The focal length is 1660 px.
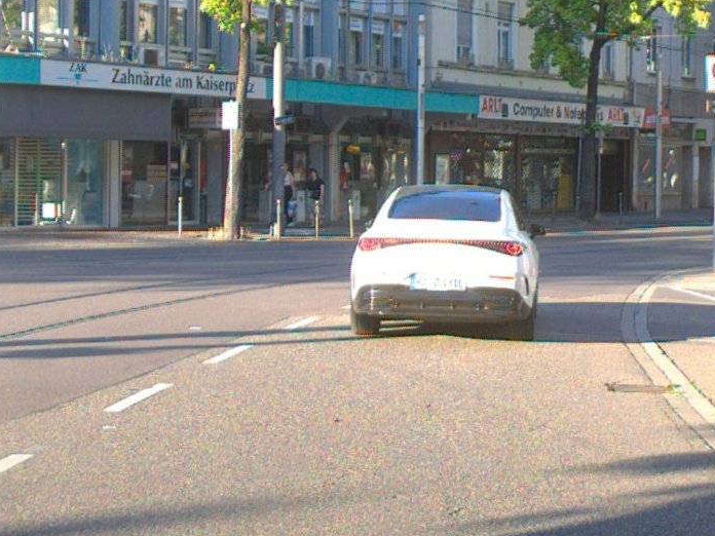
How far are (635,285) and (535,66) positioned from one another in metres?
30.0

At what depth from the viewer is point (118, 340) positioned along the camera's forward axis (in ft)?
51.7

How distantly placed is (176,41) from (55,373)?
114ft

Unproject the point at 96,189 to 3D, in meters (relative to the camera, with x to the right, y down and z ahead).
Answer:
(-6.79, -1.97, 43.83)

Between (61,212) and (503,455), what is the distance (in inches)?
1343

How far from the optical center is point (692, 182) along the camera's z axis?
71.6m

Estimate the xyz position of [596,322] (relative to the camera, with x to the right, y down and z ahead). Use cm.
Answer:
(272, 60, 1884)

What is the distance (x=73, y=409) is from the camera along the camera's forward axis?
11236 mm

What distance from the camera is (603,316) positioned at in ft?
64.9

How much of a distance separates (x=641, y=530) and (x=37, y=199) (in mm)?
35785

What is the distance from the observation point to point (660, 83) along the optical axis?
6160 centimetres

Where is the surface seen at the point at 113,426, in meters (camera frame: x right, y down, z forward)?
(-1.49, 0.93, 10.44)

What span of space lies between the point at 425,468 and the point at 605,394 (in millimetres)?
3616

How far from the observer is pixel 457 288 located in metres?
15.4

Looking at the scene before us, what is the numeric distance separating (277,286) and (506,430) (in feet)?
43.5

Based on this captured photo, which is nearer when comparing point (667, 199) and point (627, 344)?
point (627, 344)

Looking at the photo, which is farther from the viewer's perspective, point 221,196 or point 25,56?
point 221,196

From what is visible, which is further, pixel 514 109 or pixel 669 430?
pixel 514 109

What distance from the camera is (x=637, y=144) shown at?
6695 centimetres

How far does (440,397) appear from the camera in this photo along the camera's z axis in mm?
12062

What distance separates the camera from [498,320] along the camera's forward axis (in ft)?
49.9

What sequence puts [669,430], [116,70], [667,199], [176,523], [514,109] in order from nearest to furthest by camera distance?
[176,523] → [669,430] → [116,70] → [514,109] → [667,199]

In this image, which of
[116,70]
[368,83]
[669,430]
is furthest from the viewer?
[368,83]
